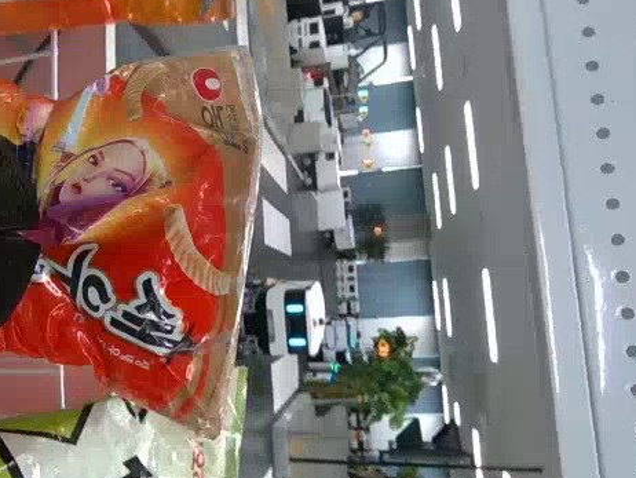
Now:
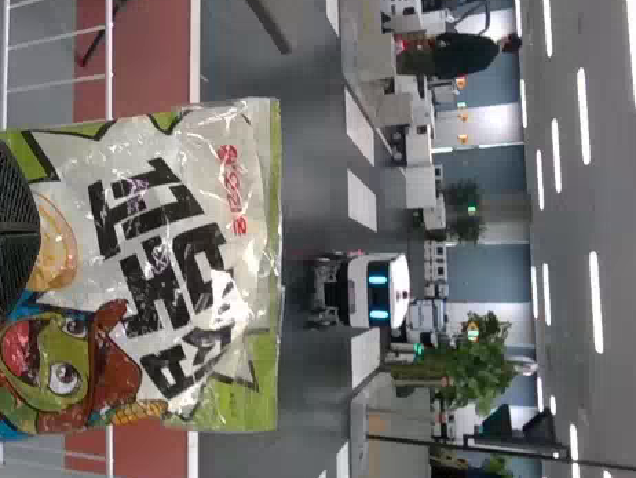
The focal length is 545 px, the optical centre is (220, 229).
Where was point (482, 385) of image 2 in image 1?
[393, 398]
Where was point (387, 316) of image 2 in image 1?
[305, 343]
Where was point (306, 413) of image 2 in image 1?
hidden
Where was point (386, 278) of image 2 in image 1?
[302, 307]
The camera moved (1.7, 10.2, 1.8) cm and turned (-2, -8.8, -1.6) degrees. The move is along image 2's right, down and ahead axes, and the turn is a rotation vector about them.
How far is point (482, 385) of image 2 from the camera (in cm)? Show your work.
In image 1: (393, 398)
Lens distortion: small
With the camera's turn undone = (393, 398) rotated by (2, 8.8, 1.6) degrees = (483, 393)
Disparity in y = 393 - 385 = 8 px, too small to triangulate
Depth ≈ 611.2 cm
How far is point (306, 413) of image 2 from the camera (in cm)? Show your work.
In image 1: hidden, so can't triangulate
Depth ≈ 410.0 cm
